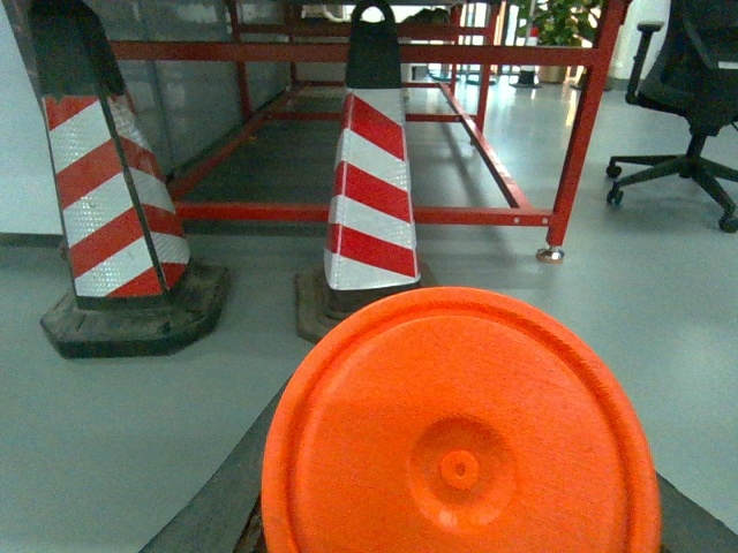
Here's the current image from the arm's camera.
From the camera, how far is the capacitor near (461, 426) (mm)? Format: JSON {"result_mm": 62}
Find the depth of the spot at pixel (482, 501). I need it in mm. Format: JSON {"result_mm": 61}
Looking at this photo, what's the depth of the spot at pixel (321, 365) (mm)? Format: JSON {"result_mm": 65}
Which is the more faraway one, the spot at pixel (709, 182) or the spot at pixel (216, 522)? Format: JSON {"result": "spot at pixel (709, 182)"}
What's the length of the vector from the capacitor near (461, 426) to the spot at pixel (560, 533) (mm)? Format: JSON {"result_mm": 19}
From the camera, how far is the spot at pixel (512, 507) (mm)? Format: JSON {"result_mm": 61}
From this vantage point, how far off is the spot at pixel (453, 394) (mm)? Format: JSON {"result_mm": 63}
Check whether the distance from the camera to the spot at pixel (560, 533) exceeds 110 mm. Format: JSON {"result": false}
